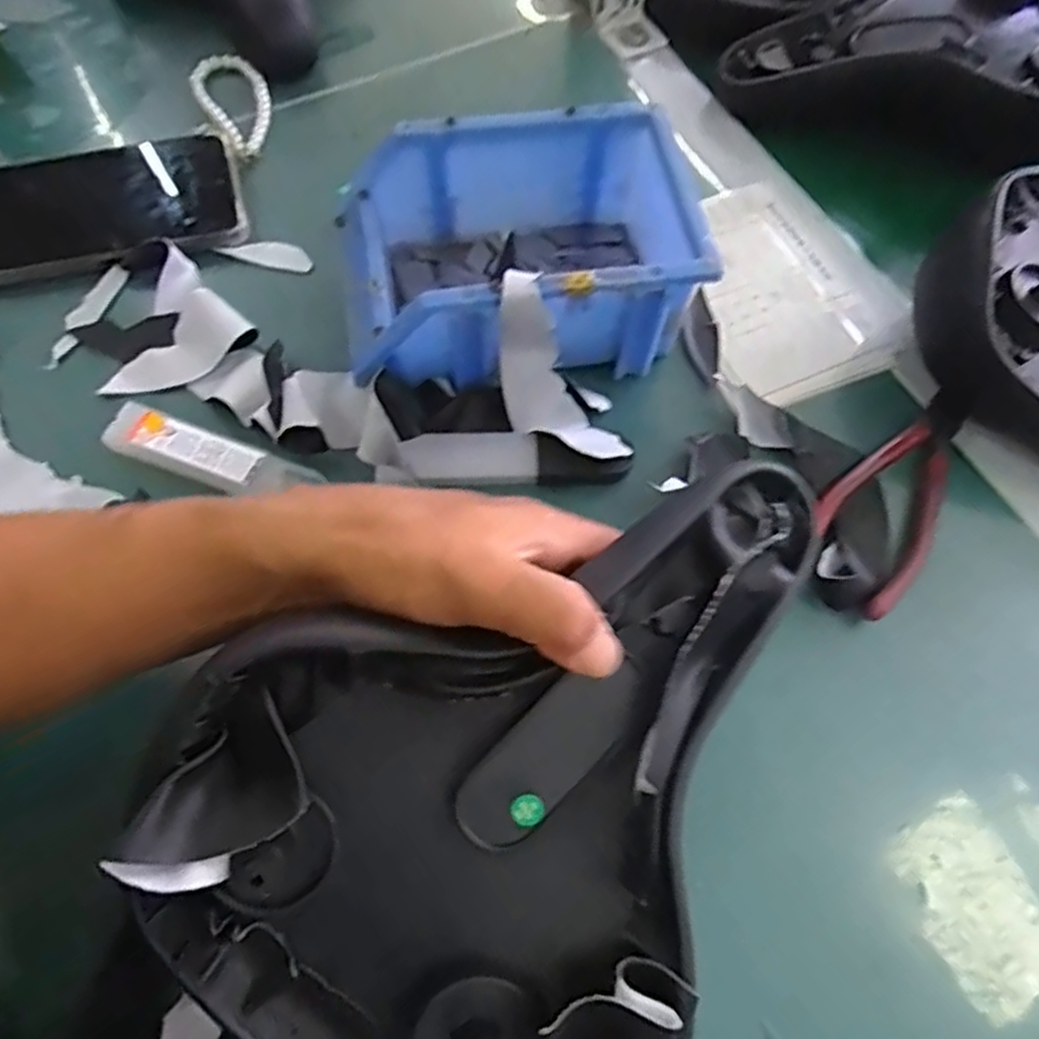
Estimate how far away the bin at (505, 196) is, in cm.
38.9
